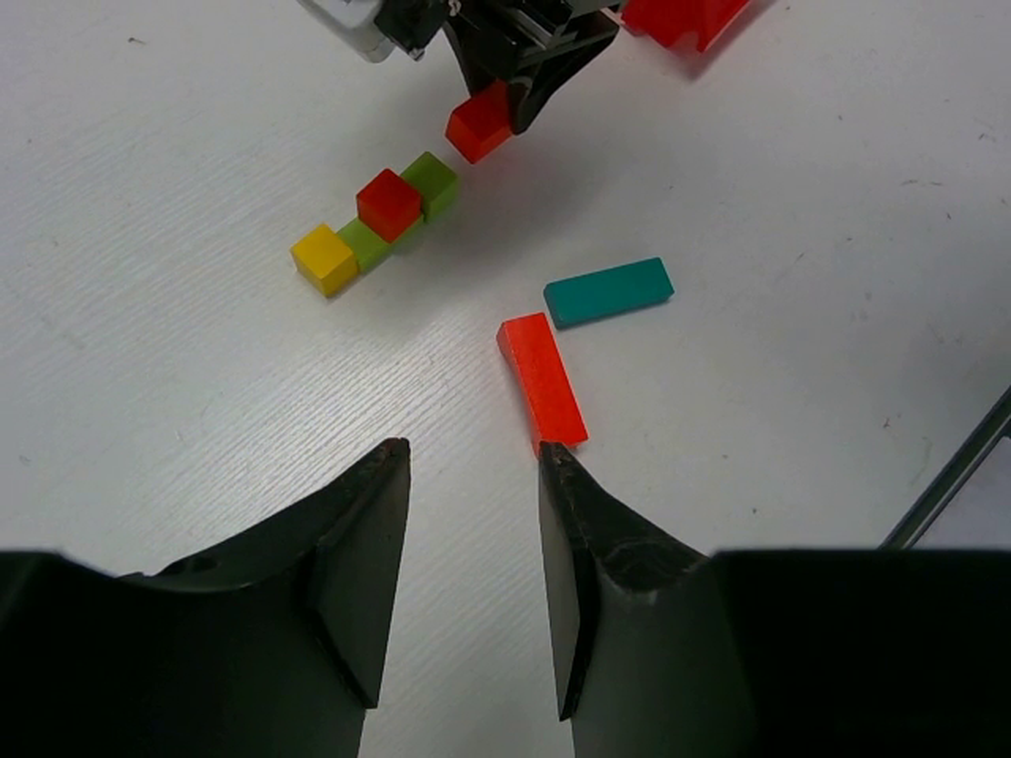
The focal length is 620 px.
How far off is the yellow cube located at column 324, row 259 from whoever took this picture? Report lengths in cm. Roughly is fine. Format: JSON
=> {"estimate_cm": 33}
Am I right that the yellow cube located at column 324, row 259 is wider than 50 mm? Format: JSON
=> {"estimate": false}
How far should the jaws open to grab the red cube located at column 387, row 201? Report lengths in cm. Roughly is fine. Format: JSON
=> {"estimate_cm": 3}
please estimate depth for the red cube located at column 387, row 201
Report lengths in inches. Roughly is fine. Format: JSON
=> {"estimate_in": 13}
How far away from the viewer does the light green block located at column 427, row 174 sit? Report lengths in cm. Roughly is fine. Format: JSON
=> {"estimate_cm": 36}
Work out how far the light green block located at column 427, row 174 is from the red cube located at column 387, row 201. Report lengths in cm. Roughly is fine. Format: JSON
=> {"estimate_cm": 4}
